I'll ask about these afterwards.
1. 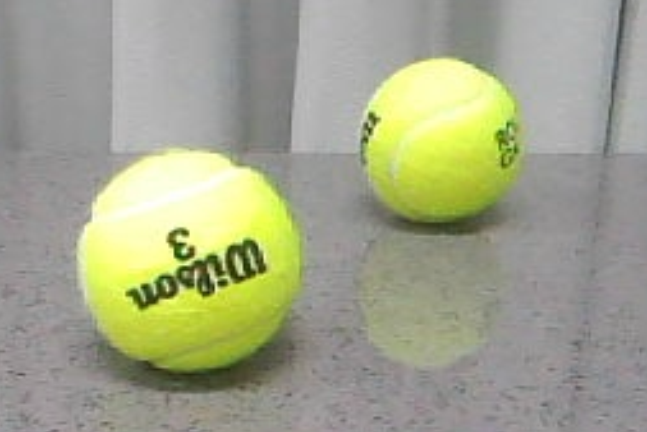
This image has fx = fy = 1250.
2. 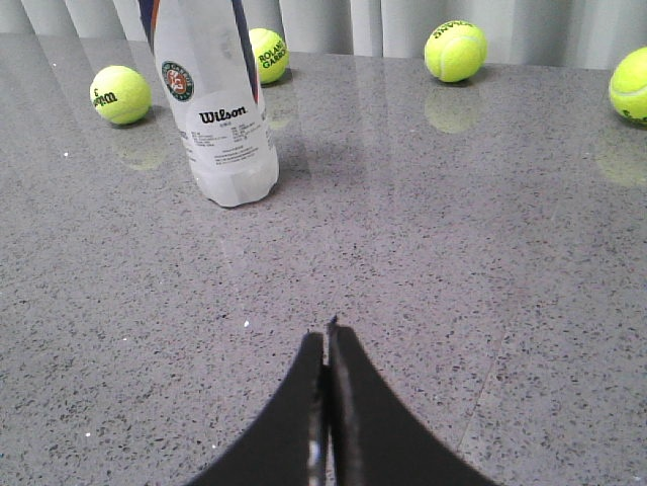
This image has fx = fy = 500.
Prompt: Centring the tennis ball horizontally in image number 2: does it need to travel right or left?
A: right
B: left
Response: B

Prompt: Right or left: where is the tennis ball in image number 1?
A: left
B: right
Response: A

